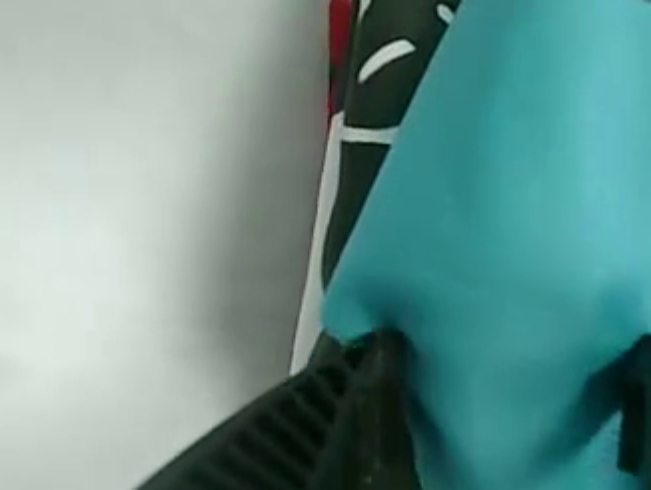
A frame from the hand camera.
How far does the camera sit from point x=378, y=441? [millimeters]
125 millimeters or so.

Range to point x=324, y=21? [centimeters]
Roughly 18.5 centimeters.

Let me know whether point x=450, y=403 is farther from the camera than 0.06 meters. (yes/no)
Yes.

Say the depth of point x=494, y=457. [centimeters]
13.0 centimeters, roughly.

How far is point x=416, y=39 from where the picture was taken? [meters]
Depth: 0.135 meters.

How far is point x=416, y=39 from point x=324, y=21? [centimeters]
I'd say 5.4 centimeters.

